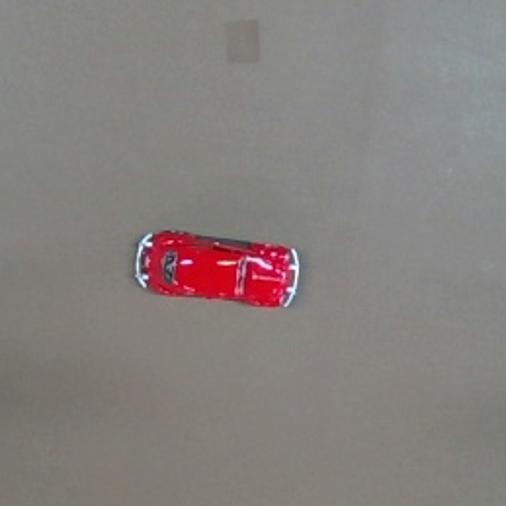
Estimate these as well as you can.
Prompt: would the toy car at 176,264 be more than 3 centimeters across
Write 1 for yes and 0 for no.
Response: 1

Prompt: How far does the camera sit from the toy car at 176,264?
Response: About 53.2 centimeters from the camera.

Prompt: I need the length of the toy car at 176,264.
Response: Somewhere around 11.8 centimeters.

